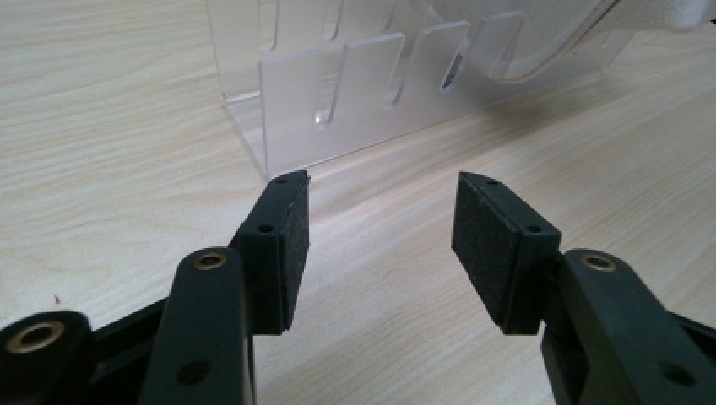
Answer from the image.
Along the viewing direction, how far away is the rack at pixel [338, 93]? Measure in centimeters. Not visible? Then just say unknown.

The rack at pixel [338, 93] is at a depth of 16.1 cm.

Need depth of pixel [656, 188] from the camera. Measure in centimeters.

Judging by eye, pixel [656, 188] is 22.9 cm from the camera.

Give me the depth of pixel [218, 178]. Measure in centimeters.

In camera coordinates, pixel [218, 178] has a depth of 18.3 cm.

